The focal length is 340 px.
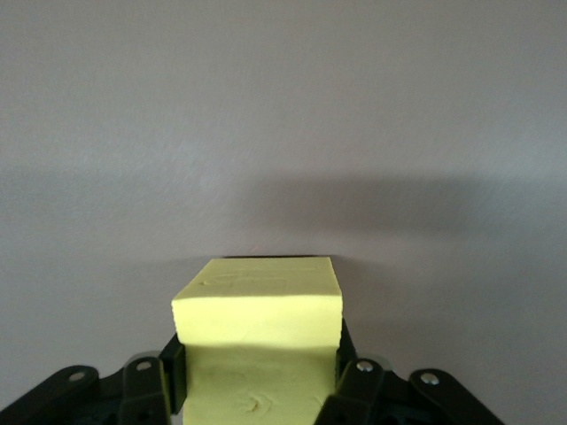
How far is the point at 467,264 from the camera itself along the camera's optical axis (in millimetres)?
185

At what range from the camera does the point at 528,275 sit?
18.4 centimetres

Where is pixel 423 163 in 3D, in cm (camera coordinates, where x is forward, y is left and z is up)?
(18.2, -7.3, 2.8)

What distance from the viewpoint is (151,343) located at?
199 mm

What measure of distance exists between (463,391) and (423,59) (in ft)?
0.508

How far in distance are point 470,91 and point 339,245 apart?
106 millimetres

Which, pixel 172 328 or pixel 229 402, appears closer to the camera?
pixel 229 402

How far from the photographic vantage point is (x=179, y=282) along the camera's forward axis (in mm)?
194

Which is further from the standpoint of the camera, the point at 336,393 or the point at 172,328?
the point at 172,328

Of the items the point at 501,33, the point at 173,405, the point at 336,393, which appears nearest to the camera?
the point at 336,393

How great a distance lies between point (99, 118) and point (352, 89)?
139mm

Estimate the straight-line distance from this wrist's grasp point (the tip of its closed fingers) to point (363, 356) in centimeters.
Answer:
6.3

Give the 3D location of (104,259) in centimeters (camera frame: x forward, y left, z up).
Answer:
(19.5, 10.4, -2.5)

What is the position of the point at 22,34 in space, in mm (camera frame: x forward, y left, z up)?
(186, 144, 99)

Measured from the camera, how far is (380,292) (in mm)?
189

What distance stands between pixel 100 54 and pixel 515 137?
8.90 inches

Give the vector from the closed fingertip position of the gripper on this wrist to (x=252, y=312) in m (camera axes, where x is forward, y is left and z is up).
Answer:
(-0.039, 0.002, 0.027)

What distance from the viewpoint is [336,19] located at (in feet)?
0.582

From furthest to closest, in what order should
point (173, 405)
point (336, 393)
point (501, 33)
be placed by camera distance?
point (501, 33), point (173, 405), point (336, 393)

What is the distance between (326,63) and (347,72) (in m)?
0.012

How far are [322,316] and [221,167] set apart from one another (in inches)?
3.96

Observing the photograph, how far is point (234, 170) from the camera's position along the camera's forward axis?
18.7 cm

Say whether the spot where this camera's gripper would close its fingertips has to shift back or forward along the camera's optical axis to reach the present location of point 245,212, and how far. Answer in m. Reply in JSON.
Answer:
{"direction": "forward", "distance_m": 0.025}

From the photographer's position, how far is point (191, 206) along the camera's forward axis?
19.0 centimetres

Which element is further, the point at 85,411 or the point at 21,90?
the point at 21,90

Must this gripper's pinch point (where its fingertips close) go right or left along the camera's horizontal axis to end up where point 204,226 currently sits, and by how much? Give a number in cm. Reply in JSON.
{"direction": "left", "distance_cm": 3.5}

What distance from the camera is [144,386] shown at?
101 millimetres
